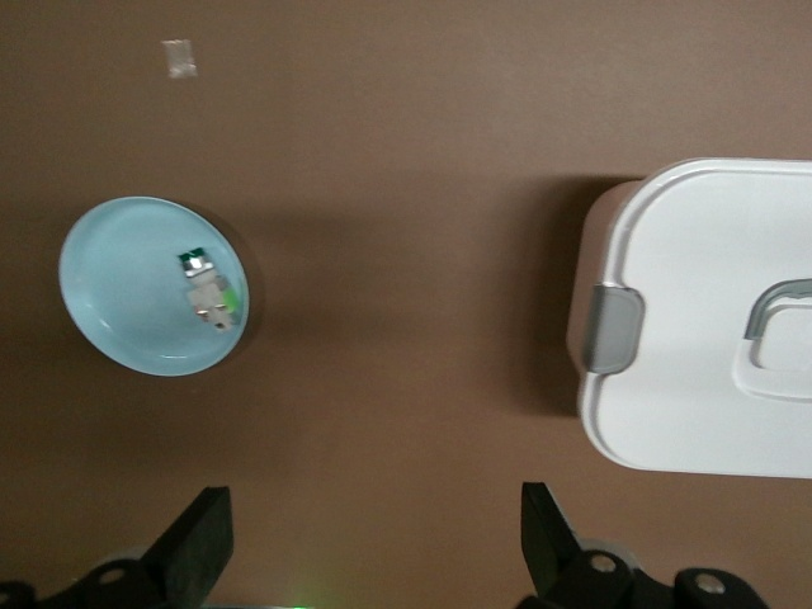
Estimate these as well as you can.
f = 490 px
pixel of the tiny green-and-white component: <209, 289>
